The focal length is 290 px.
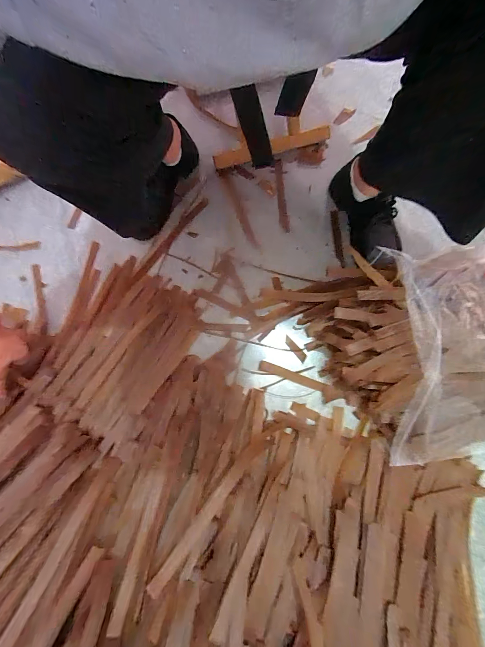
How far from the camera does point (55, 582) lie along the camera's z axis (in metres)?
0.368

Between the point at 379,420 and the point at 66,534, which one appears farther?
the point at 379,420

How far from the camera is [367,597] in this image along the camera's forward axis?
0.419 metres

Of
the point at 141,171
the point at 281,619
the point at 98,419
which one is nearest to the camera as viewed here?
the point at 281,619

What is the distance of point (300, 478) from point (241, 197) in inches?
22.67

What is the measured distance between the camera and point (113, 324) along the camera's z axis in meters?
0.576

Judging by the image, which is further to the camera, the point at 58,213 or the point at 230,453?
the point at 58,213

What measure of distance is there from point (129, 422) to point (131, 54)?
0.488 metres

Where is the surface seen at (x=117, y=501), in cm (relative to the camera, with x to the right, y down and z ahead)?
(-19.4, 27.6, 44.3)

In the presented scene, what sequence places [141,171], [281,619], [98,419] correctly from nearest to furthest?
[281,619] < [98,419] < [141,171]

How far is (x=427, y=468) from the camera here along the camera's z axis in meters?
0.506

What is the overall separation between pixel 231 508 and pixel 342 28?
22.55 inches

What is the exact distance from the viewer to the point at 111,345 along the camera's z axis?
55.9cm

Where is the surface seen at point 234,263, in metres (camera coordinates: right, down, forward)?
(-0.016, -0.129, 0.609)

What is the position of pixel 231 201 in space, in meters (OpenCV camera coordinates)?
(-0.024, -0.269, 0.630)

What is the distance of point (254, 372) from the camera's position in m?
0.559

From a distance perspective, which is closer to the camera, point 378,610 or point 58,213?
point 378,610

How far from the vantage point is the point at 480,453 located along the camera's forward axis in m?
0.520

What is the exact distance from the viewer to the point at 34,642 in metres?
0.331

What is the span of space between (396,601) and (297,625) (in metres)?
0.156

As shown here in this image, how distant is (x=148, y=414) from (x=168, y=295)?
235 millimetres

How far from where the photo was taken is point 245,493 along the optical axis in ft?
1.524

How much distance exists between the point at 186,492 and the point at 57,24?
0.531 metres
